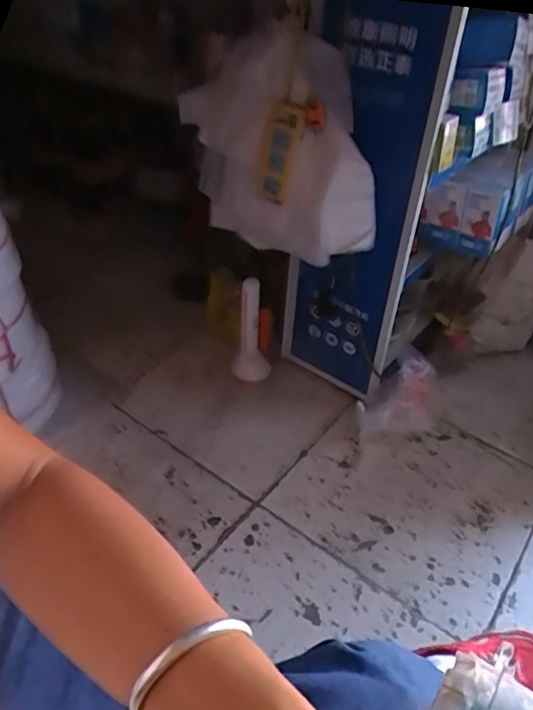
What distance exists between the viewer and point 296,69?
0.95 metres

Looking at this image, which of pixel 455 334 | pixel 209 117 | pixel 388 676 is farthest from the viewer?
pixel 455 334

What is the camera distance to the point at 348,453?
129.2 centimetres

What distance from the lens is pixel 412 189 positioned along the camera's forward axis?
1.22m

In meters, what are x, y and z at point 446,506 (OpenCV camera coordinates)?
(0.395, 0.333, 1.223)

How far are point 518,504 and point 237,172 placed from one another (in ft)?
3.07

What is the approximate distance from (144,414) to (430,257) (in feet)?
2.53

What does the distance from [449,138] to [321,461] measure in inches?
28.29

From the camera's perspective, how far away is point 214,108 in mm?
1137

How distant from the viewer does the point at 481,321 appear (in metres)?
1.53

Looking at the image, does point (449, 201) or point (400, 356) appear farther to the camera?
point (400, 356)

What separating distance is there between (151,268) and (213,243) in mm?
269

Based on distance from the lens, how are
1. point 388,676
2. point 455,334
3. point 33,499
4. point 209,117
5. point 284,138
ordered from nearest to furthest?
point 33,499 < point 388,676 < point 284,138 < point 209,117 < point 455,334

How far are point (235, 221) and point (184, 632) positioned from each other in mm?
1000

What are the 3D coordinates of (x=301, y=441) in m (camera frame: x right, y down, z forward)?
(0.084, 0.205, 1.317)

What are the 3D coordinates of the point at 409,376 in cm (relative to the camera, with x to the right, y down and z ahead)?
(31.9, 4.9, 124.7)

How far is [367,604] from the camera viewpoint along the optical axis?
1049 mm

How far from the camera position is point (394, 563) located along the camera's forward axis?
3.638ft

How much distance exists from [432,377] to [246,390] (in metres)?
0.48

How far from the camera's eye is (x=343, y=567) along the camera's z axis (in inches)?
43.51

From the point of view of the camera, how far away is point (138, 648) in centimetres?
26.9

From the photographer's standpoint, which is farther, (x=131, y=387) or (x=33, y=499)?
(x=131, y=387)

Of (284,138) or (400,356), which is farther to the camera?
(400,356)
